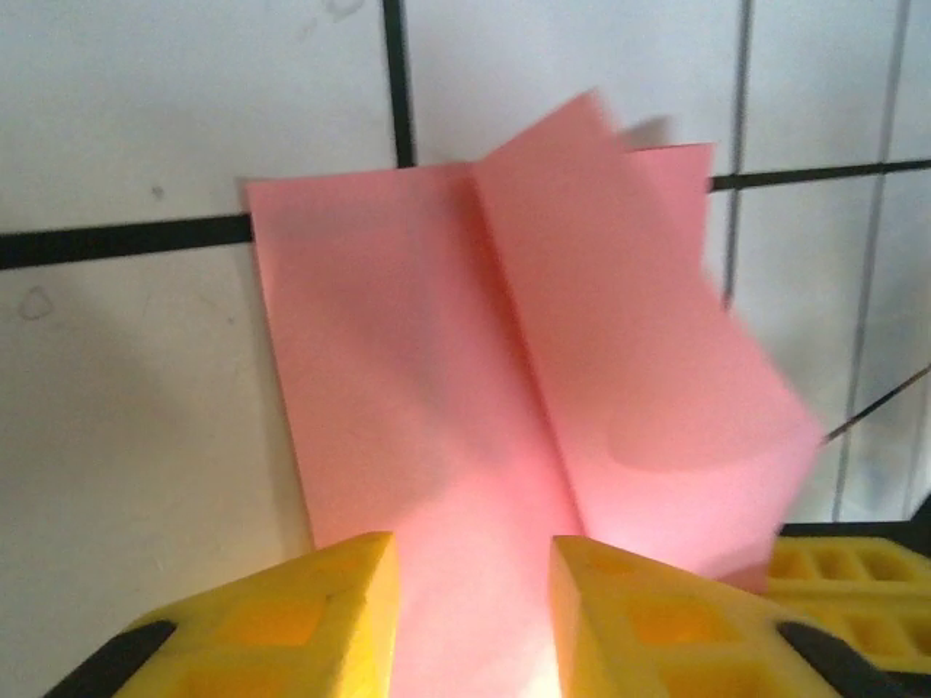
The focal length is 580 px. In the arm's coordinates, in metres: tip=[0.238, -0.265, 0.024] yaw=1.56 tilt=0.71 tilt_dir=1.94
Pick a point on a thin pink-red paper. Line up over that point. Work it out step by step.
Thin pink-red paper: pixel (415, 399)
Spot straight below the gripper: (416, 523)
Offset right in the picture ≈ 0.000 m
Offset up in the picture ≈ 0.024 m
Picture right, in the arm's axes = (cos(yaw), sin(yaw)) = (cos(1.56), sin(1.56)) = (0.011, 1.000)
Picture up, in the arm's axes = (-sin(yaw), cos(yaw)) = (-1.000, 0.011)
Move = offset right · picture right + offset up · picture up = 0.000 · (0.011, 1.000) + 0.024 · (-1.000, 0.011) = (-0.024, 0.000) m
Target = tip + move = (0.238, -0.265) + (-0.024, 0.000) = (0.214, -0.265) m
Length of the move = √((-0.024)² + 0.000²) = 0.024 m
Lined up before moving (within 0.02 m)? 0.024 ≥ 0.02, so no
